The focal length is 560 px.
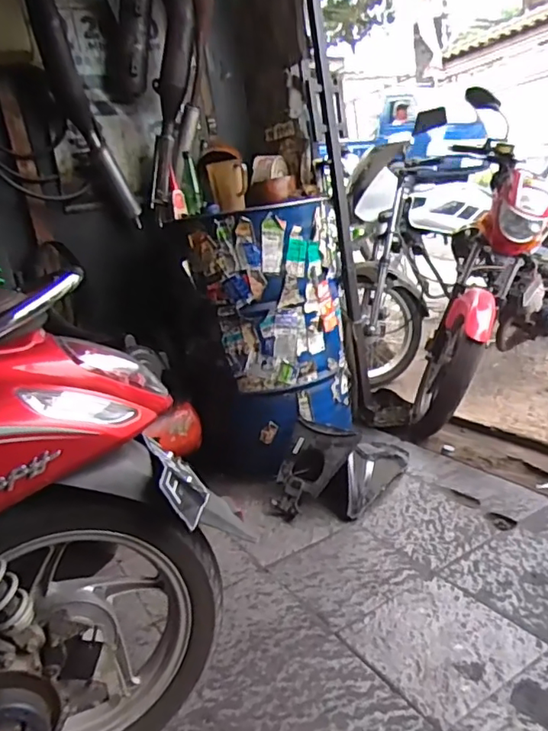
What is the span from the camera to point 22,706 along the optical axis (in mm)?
694

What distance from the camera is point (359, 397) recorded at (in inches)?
83.95

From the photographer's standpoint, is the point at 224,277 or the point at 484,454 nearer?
the point at 224,277

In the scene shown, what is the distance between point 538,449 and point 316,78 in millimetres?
1435

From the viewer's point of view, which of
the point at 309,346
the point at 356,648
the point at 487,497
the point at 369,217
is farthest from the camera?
the point at 369,217

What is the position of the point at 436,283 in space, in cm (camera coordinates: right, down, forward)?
(80.6, -40.6, 274.5)

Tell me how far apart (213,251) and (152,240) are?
499 millimetres

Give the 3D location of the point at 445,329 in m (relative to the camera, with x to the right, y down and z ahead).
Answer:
(0.613, -0.130, 1.986)

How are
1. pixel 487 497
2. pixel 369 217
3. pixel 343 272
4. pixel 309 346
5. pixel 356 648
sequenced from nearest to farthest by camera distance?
1. pixel 356 648
2. pixel 487 497
3. pixel 309 346
4. pixel 343 272
5. pixel 369 217

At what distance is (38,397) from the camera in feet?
2.27

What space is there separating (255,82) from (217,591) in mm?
1821

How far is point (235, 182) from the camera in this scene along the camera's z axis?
1718 millimetres

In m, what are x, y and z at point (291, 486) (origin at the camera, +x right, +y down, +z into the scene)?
(0.053, 0.357, 1.638)

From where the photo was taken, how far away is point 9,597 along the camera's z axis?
0.71 meters

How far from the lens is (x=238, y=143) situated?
2121mm

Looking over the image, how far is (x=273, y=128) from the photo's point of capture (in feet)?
6.81

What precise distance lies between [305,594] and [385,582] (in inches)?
7.37

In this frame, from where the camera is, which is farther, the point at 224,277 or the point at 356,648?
the point at 224,277

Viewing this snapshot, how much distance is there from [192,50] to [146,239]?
25.50 inches

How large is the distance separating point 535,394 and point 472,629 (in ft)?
4.42

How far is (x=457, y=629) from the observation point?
3.652 feet

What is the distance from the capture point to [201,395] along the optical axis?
1.82 meters

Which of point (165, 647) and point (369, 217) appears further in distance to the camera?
point (369, 217)
